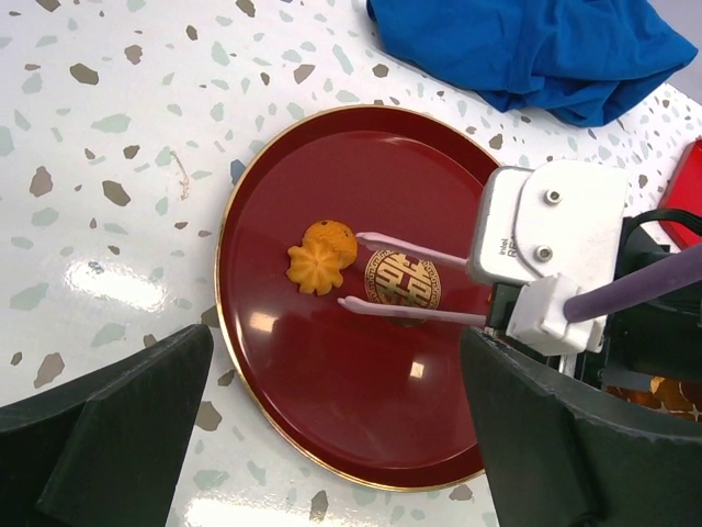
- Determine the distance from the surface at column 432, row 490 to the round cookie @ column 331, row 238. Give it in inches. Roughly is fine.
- 8in or so.
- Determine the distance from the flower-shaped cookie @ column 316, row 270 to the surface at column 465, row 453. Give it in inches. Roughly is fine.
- 7in or so.
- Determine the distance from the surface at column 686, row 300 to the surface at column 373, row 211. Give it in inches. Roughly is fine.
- 9in or so.
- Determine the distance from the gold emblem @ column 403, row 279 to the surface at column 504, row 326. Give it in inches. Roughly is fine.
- 8in or so.
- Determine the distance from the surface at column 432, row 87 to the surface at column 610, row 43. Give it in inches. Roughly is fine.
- 7in or so.
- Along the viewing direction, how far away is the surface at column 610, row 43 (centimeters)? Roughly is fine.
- Roughly 41cm from the viewpoint.
